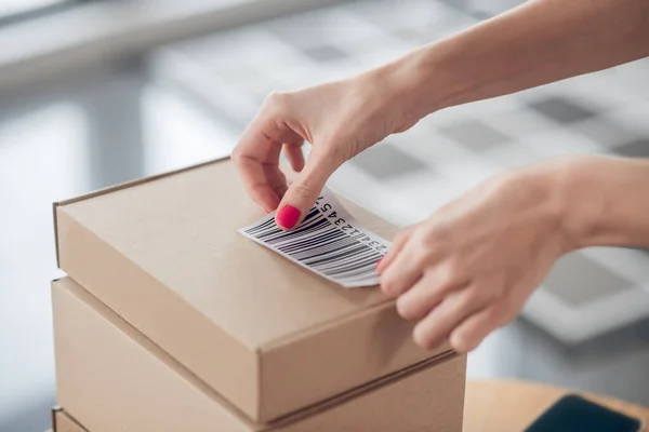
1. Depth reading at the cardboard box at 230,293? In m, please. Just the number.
1.019
